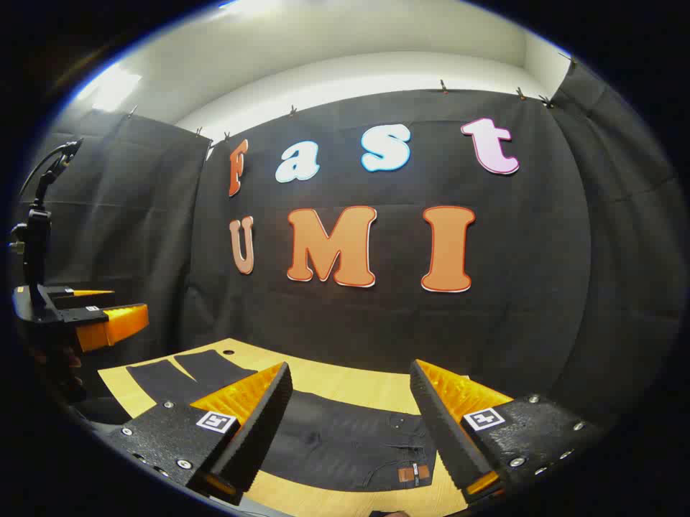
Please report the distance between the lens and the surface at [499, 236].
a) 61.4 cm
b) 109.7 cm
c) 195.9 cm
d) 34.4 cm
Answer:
a
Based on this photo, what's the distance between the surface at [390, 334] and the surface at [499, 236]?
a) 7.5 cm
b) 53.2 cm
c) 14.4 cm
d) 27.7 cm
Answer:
b
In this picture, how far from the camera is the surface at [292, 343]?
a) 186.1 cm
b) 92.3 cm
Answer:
b
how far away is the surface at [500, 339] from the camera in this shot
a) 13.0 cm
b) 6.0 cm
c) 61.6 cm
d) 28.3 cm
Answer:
c
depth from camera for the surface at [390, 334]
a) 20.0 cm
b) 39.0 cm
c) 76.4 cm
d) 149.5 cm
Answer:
c
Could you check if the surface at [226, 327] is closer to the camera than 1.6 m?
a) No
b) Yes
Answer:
b
